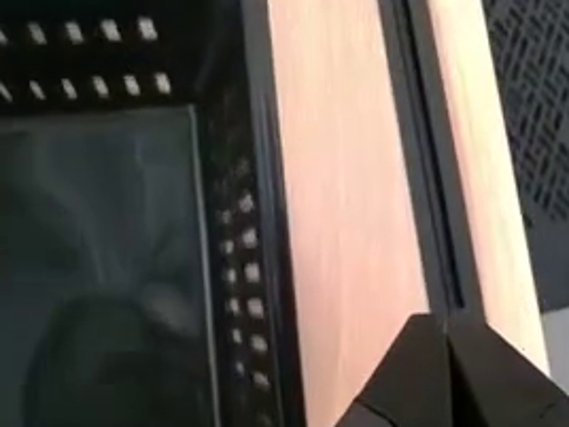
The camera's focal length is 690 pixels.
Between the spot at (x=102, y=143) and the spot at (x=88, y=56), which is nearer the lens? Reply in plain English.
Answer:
The spot at (x=88, y=56) sits closer.
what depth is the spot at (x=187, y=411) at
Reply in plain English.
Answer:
Approximately 17.4 cm.
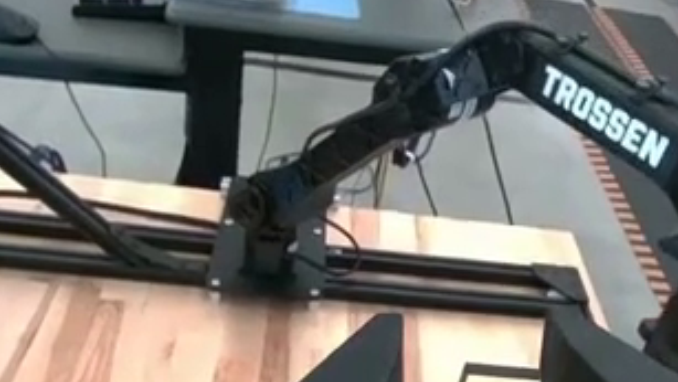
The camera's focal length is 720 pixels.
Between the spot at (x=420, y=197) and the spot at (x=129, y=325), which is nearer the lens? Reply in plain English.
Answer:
The spot at (x=129, y=325) sits closer.
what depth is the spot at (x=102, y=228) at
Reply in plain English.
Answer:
Approximately 78.6 cm.
